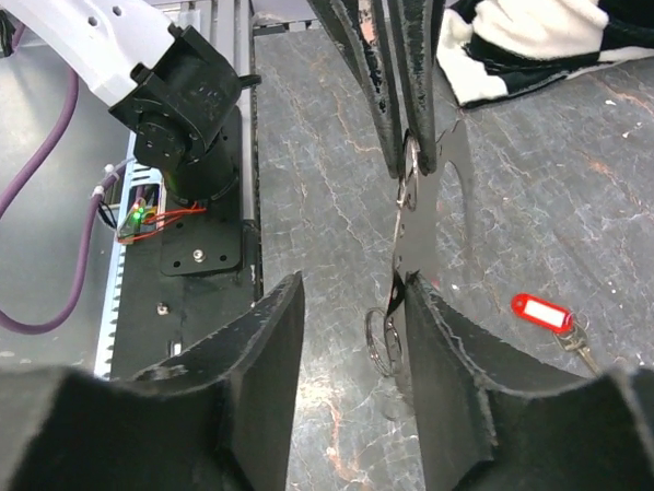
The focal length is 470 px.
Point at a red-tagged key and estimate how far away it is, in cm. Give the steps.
Pixel: (533, 310)
Opposite edges: (512, 300), (571, 325)
Apparent size = √((571 - 512)² + (325 - 300)²) = 64 px
Real size ≈ 4.9 cm
Depth = focal length × real size / apparent size = 470 × 4.9 / 64 = 36.0 cm
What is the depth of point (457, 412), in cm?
6.6
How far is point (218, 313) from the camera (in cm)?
38.6
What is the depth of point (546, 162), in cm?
46.5
